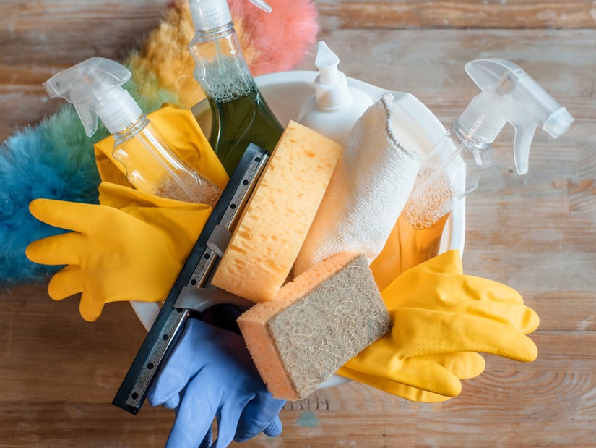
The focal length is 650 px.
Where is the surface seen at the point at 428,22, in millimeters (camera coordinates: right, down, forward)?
(134, -208, 658)

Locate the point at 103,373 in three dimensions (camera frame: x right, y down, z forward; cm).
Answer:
(-18, 14, 61)

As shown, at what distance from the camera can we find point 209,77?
499 millimetres

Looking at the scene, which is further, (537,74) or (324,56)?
(537,74)

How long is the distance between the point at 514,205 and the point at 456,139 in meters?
0.18

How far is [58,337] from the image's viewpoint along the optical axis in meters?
0.62

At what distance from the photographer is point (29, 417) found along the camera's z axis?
0.61 meters

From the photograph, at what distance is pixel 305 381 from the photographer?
398mm

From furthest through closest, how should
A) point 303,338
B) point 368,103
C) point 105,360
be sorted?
1. point 105,360
2. point 368,103
3. point 303,338

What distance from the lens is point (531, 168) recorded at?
62 centimetres

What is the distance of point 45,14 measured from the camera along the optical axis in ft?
2.31

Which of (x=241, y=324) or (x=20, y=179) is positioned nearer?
(x=241, y=324)

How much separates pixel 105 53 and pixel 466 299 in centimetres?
46

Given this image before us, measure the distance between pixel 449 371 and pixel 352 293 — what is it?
8cm

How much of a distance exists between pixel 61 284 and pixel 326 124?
0.74ft

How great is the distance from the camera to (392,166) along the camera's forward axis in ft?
1.42

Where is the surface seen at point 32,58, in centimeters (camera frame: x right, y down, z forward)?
(-28, -17, 69)

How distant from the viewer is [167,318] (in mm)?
441

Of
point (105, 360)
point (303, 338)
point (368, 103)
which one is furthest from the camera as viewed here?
point (105, 360)

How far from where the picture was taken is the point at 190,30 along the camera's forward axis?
0.60 m

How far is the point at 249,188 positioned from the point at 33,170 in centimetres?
22

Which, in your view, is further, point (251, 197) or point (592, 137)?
point (592, 137)

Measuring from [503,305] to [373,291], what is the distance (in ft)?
0.30
